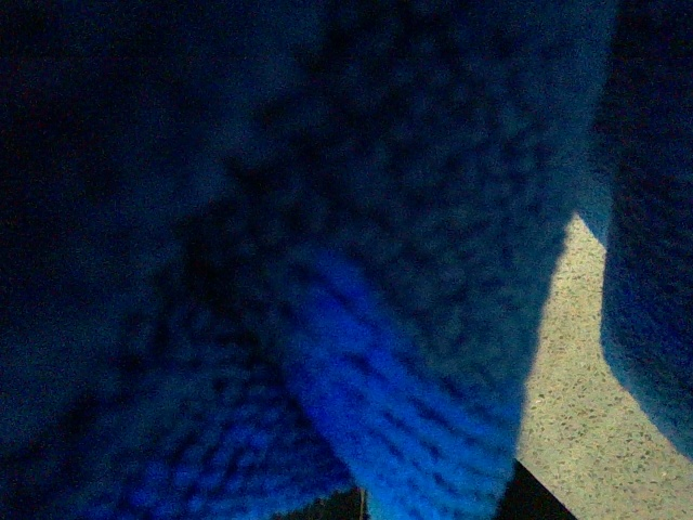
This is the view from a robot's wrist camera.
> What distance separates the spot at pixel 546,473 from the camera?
25.0 centimetres, roughly.
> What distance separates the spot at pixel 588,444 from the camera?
25.5 centimetres, roughly.
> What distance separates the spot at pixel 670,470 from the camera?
24.0 centimetres, roughly.
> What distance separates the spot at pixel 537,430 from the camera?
26.5 centimetres, roughly.
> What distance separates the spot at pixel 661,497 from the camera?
23.3 centimetres, roughly.
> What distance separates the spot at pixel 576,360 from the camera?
28.8 centimetres, roughly.
